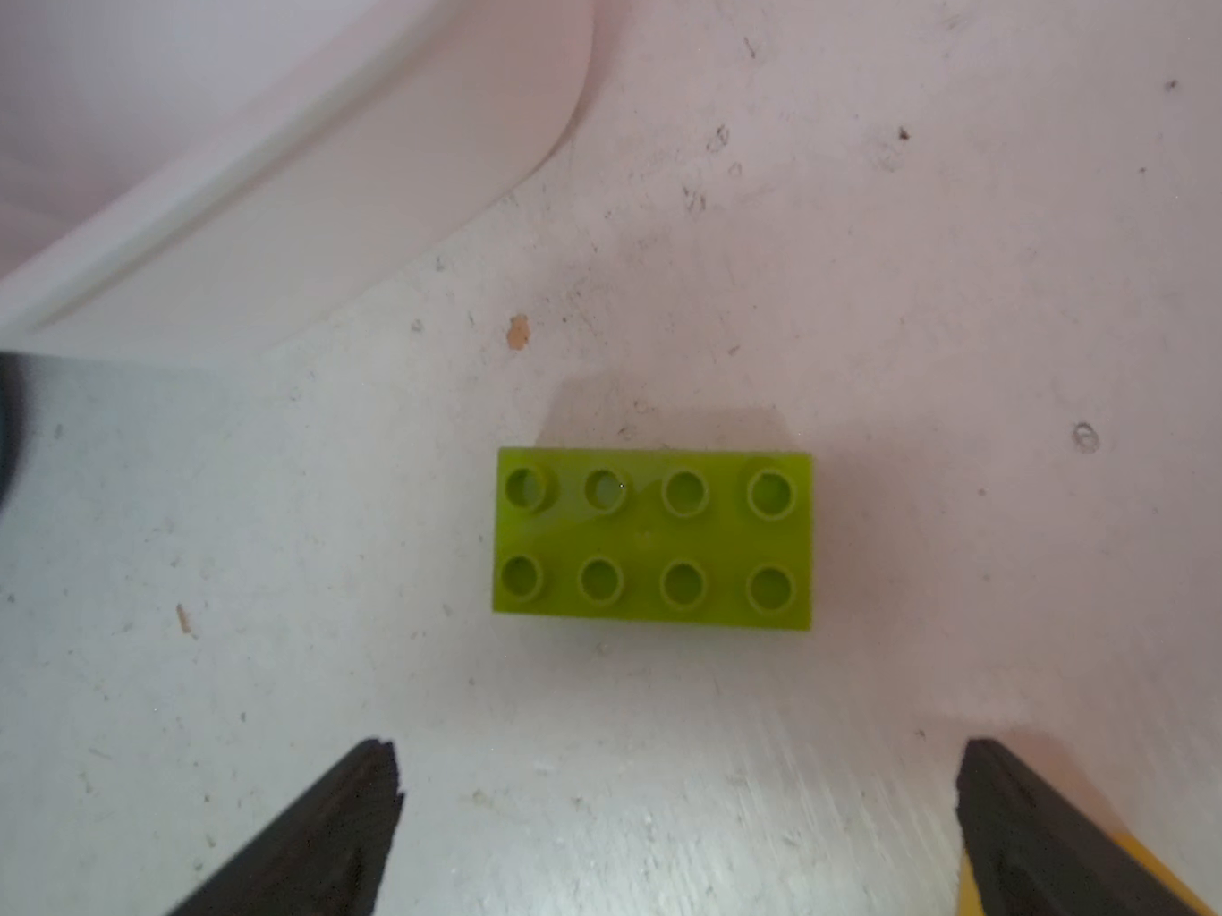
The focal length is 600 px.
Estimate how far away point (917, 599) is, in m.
0.128
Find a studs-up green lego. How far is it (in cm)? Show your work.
Position in the image: (652, 540)
Edges: (494, 531), (813, 542)
Apparent size = √((813 - 494)² + (542 - 531)²) = 319 px
Real size ≈ 6.3 cm
Depth = focal length × real size / apparent size = 600 × 6.3 / 319 = 11.8 cm
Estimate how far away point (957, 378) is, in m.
0.130
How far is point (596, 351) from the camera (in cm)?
14.1
